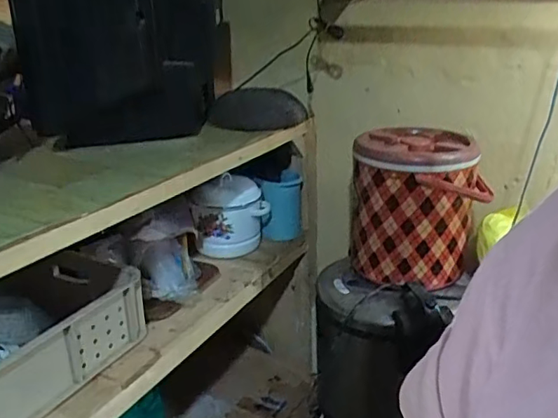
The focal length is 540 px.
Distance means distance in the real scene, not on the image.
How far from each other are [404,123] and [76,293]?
3.016 feet

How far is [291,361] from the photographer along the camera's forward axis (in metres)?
1.728

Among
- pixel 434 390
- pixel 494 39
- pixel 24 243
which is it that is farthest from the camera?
pixel 494 39

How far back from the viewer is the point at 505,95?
1305 mm

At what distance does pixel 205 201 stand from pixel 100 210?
0.499 m

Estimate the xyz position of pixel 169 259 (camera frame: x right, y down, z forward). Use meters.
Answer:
(-0.246, 0.114, 1.201)

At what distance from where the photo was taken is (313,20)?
134.9 cm

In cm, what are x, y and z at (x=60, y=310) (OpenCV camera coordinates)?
(-45.8, 21.2, 112.3)

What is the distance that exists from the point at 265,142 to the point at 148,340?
0.521 metres

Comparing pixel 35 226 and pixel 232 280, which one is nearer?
pixel 35 226

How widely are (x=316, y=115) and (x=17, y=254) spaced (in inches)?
39.74

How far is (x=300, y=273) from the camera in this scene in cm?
160.0

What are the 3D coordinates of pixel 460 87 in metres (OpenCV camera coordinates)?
(0.465, -0.311, 1.370)

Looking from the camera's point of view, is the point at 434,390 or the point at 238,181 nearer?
the point at 434,390

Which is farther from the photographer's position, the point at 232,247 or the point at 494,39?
the point at 232,247

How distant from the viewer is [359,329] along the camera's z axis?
1154 mm

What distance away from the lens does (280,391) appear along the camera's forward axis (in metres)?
1.660

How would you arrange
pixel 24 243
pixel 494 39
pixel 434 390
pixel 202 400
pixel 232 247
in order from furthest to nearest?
pixel 202 400, pixel 232 247, pixel 494 39, pixel 24 243, pixel 434 390

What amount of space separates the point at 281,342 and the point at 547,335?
5.050 feet

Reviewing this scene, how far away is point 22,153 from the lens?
1.079 m

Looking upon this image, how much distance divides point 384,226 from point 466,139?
10.65 inches

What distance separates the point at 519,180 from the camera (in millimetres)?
1330

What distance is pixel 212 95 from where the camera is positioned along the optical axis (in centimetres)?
153.7
